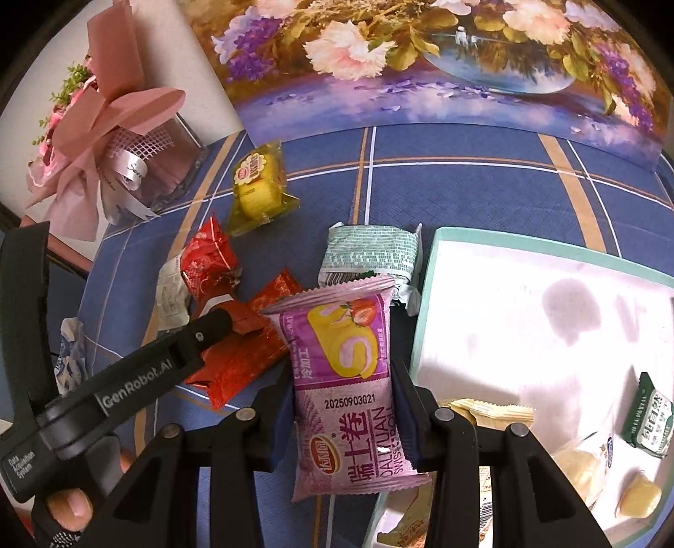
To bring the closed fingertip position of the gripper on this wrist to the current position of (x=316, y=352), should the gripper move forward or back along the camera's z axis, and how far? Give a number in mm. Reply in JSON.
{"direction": "back", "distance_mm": 30}

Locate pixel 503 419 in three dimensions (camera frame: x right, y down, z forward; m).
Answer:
(0.087, 0.066, 0.107)

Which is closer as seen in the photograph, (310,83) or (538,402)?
(538,402)

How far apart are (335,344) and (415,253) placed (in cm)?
9.0

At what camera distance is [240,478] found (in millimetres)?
51

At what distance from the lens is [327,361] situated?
98 mm

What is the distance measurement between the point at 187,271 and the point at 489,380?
0.768ft

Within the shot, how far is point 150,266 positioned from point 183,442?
323 mm

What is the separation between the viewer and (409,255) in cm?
15.5

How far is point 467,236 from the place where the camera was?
0.146m

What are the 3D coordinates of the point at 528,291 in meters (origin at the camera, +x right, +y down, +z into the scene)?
(0.129, -0.004, 0.144)

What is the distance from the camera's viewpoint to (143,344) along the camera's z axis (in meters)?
0.235

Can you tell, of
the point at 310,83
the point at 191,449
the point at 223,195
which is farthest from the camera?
the point at 223,195

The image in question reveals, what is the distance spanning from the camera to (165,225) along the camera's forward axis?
12.15 inches

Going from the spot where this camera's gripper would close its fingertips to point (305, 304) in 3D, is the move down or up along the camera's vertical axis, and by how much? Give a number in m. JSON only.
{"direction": "up", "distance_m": 0.033}

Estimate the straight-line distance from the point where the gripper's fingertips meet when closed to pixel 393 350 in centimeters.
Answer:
4.7

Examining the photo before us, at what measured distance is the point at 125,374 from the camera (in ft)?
0.226

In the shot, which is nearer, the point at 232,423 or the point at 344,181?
the point at 232,423

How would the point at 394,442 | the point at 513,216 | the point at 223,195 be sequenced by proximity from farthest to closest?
the point at 223,195, the point at 513,216, the point at 394,442

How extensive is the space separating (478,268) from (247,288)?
0.185 metres

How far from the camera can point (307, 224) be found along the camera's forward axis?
0.219 meters

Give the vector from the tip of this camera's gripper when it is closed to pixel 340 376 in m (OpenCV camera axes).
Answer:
(-0.002, -0.006, -0.032)

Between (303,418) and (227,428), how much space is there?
0.036 m

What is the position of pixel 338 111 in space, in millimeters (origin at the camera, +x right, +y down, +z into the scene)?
(-3, -207, 236)

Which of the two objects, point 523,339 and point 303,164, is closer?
point 523,339

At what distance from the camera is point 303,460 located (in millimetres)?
97

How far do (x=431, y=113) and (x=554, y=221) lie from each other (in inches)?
6.60
